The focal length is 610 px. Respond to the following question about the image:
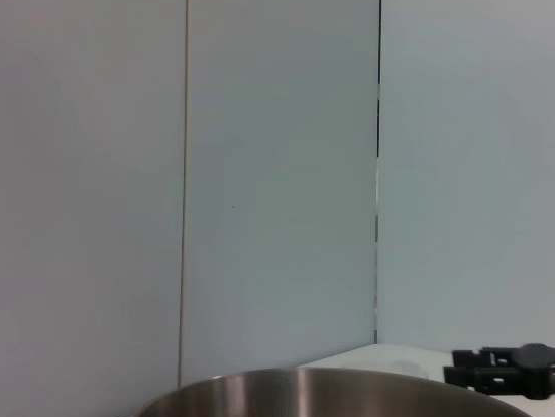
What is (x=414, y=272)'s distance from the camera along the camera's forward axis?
91.1 cm

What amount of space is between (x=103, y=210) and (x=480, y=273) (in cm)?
52.6

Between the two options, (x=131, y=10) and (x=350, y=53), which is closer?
(x=131, y=10)

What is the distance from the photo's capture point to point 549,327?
2.598 ft

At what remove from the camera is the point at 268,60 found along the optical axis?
2.467 ft

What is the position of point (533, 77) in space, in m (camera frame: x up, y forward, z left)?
(0.173, 0.810, -0.336)

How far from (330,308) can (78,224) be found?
1.350ft

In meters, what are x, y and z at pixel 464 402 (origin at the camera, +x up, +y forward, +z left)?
(-0.121, 0.387, -0.117)

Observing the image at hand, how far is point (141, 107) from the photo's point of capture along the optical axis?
603 millimetres

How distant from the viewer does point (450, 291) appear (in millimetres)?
875

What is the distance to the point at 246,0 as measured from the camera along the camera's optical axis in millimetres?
719

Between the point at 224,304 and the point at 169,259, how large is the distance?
0.10 metres

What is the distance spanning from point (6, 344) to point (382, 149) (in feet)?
2.03

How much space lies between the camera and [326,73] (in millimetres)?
848

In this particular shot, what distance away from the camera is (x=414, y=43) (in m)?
0.92

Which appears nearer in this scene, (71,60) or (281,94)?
(71,60)

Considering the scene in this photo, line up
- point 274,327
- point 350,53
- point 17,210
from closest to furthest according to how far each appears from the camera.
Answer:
point 17,210 → point 274,327 → point 350,53

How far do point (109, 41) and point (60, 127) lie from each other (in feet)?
0.32

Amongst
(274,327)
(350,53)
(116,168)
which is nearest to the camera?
(116,168)

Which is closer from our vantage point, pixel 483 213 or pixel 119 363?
pixel 119 363

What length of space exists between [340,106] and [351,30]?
11.6 centimetres

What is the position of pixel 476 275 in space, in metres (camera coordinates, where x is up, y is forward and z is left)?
(-0.092, 0.852, -0.275)

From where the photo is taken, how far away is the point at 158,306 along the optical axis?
0.63 metres
